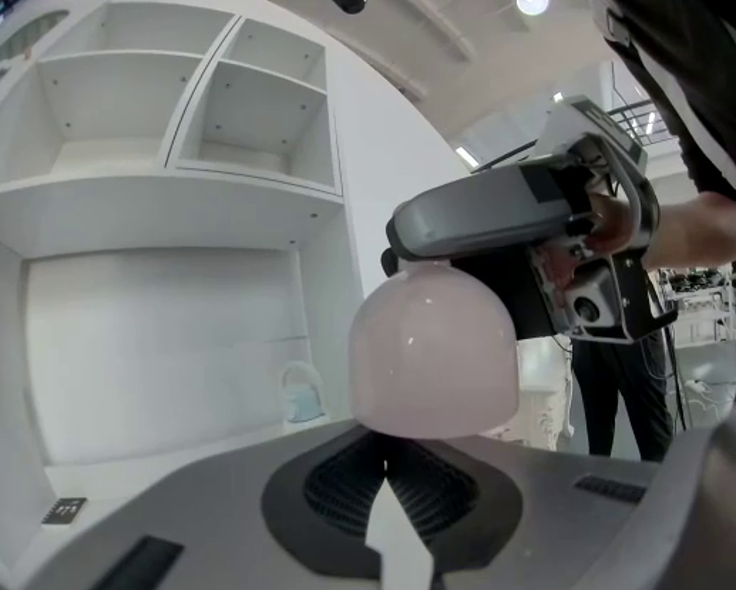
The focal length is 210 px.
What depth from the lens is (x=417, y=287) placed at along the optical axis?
0.095 m

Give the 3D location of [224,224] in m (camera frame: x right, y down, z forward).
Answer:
(-0.277, -0.139, 0.370)

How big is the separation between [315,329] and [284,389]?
197mm

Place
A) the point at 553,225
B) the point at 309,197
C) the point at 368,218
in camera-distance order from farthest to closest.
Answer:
the point at 368,218 > the point at 309,197 > the point at 553,225

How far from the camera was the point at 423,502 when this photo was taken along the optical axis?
6.9 centimetres

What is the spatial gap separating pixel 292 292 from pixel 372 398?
0.508m

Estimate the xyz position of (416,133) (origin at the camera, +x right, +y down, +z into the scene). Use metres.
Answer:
(0.307, -1.082, 1.243)

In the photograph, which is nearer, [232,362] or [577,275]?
[577,275]

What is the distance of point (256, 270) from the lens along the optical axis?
509 millimetres

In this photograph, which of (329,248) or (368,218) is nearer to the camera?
(329,248)

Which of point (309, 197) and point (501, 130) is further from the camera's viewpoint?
point (501, 130)

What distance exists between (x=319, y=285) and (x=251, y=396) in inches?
11.98

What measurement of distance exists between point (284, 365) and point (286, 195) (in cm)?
38.3

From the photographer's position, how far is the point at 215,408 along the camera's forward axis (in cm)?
38.2

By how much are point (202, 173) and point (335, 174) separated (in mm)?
228

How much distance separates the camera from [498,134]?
395.6 cm

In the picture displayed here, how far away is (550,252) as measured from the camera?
0.097m

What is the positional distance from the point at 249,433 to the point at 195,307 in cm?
31.1

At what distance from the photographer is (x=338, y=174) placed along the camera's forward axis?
1.285ft

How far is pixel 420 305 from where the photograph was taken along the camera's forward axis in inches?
3.49

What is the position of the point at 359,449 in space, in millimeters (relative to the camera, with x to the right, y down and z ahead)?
(-4, 65, 78)

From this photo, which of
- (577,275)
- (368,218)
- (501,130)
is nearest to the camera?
(577,275)

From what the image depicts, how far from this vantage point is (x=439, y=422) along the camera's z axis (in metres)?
0.076
